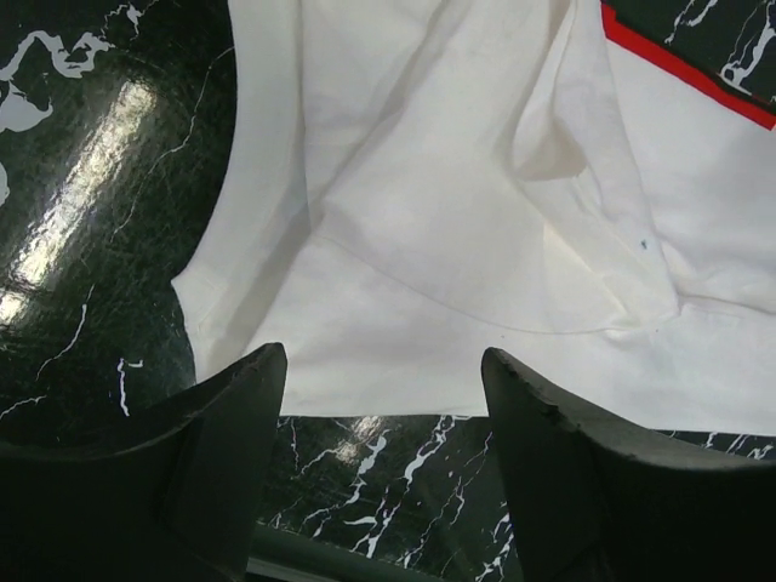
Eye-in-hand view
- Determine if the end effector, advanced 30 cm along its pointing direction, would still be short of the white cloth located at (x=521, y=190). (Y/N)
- N.
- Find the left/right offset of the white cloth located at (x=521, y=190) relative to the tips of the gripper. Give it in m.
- Right by 0.072 m.
